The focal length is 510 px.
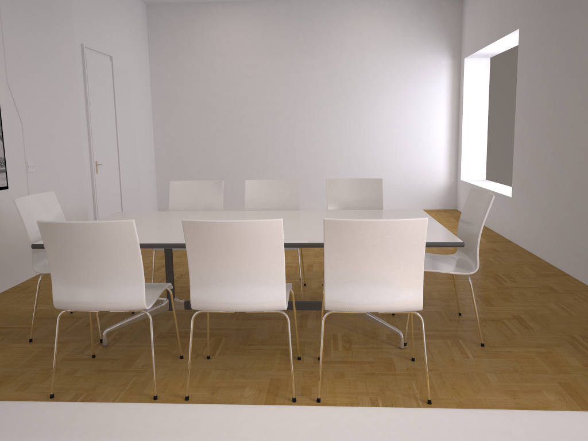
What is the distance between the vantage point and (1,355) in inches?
123

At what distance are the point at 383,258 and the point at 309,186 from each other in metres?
6.43

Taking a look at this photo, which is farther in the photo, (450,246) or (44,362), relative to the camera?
(44,362)

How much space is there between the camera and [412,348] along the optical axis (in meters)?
2.93

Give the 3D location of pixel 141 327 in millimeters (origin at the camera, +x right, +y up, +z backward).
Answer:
(-1060, -819, -3540)

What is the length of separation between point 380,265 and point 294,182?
2075mm

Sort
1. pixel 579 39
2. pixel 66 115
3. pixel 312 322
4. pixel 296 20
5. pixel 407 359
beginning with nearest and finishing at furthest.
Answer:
pixel 407 359 → pixel 312 322 → pixel 579 39 → pixel 66 115 → pixel 296 20

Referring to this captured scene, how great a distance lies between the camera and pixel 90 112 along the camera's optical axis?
6.41 metres

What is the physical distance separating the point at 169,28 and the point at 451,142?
16.7ft

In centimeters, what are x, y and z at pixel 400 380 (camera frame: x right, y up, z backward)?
(57, -91, -272)

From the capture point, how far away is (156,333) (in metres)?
3.43

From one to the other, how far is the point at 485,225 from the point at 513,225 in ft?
3.51

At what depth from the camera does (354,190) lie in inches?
171

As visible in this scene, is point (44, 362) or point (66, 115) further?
point (66, 115)

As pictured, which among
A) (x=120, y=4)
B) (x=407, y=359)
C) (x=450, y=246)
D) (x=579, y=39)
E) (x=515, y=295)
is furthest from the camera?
(x=120, y=4)

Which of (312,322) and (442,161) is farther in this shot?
(442,161)

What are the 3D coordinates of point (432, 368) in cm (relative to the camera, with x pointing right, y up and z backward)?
(77, -89, -284)

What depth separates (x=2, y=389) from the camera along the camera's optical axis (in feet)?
8.87

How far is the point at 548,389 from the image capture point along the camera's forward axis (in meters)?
2.59

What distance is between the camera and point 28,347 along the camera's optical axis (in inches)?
128

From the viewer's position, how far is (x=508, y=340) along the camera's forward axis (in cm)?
321

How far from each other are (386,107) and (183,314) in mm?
5831

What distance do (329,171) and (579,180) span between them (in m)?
4.69
